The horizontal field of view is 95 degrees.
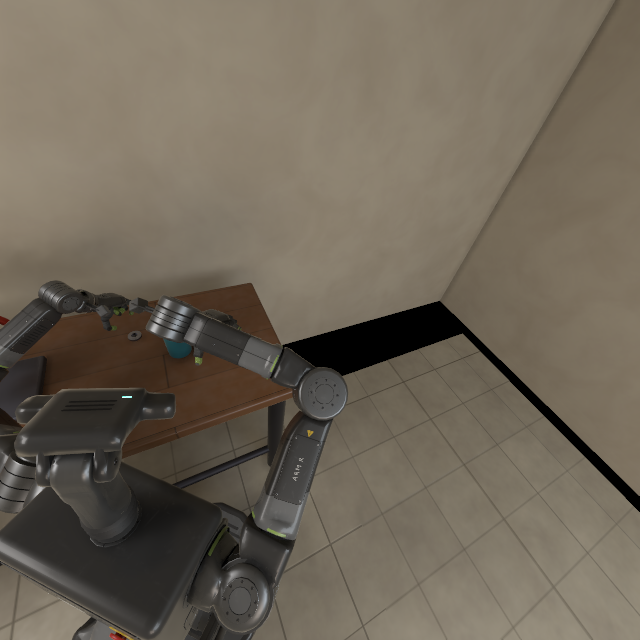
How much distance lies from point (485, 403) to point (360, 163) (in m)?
1.771

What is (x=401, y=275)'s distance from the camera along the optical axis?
7.257 feet

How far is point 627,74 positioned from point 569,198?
56.1 cm

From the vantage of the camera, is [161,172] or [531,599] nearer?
[161,172]

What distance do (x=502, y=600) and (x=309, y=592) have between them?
34.82 inches

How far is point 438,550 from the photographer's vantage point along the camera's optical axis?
1432 millimetres

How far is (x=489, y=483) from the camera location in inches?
66.28

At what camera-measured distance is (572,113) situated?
1.619 m

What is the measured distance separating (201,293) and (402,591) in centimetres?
159.1

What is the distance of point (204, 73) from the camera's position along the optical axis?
0.937 metres

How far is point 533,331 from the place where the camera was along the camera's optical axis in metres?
2.078

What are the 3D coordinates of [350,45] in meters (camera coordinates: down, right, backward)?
(-0.988, 0.110, -1.055)

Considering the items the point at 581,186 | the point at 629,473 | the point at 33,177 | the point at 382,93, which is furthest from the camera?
the point at 629,473

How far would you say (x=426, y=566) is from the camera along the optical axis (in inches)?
54.43

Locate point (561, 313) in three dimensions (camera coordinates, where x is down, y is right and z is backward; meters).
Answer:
(-0.042, 1.561, -1.895)

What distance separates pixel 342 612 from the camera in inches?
48.73

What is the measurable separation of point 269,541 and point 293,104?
133.1 cm

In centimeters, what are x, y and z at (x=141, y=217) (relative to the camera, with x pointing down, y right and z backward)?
(-40.2, -70.1, -115.1)

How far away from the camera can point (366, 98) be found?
47.52 inches

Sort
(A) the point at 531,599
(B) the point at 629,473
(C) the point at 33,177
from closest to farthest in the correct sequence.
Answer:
(C) the point at 33,177 → (A) the point at 531,599 → (B) the point at 629,473

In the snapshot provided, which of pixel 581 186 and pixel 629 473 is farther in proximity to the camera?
pixel 629 473

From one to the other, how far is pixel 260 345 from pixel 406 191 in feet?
4.875

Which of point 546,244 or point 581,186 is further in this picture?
point 546,244
